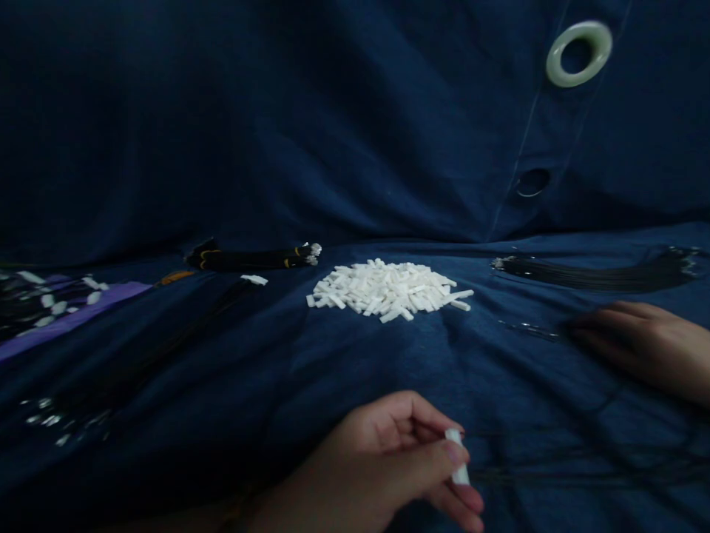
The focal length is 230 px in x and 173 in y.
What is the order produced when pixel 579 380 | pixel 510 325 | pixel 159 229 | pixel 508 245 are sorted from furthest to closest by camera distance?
pixel 159 229 → pixel 508 245 → pixel 510 325 → pixel 579 380

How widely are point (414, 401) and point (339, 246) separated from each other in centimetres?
36.8

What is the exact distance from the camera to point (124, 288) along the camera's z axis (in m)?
0.442

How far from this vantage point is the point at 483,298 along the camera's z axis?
307mm

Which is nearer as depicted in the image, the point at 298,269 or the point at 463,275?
the point at 463,275

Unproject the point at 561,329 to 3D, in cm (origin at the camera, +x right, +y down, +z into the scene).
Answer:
(23.4, 9.5, 24.4)

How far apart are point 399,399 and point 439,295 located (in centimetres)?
18.6

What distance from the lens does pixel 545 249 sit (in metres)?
0.382

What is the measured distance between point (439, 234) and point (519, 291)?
176mm

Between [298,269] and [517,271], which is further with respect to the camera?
[298,269]

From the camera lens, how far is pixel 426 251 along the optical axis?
0.435 m

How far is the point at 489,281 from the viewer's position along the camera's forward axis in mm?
340

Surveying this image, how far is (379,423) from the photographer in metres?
0.151

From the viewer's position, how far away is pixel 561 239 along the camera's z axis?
405 millimetres

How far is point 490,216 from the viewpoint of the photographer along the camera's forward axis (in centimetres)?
37.2

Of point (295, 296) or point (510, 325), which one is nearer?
point (510, 325)

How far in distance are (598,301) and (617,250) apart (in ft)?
0.589

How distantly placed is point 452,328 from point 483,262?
0.190 metres

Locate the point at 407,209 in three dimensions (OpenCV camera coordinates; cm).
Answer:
(9.1, -12.7, 39.1)

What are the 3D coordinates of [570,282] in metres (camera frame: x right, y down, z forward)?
(0.316, 0.031, 0.316)

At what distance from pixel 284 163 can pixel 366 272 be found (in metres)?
0.261

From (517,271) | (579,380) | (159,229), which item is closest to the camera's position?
(579,380)

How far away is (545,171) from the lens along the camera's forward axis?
32.3 cm
